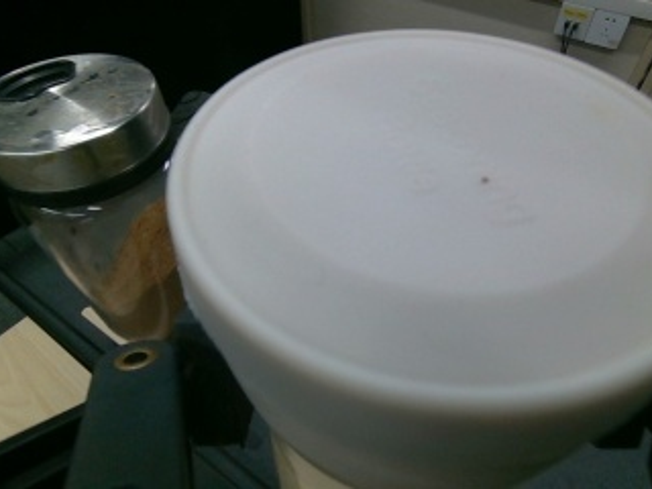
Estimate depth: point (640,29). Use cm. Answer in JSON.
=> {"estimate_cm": 121.5}
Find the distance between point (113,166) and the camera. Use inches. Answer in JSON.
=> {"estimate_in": 6.3}
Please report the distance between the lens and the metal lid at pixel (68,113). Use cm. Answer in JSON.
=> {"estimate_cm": 15.9}
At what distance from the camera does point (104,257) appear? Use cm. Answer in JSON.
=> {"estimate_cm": 17.7}
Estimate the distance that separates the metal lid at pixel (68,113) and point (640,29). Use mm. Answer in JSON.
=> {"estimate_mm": 1569}
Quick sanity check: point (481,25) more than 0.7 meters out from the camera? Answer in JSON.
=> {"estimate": true}
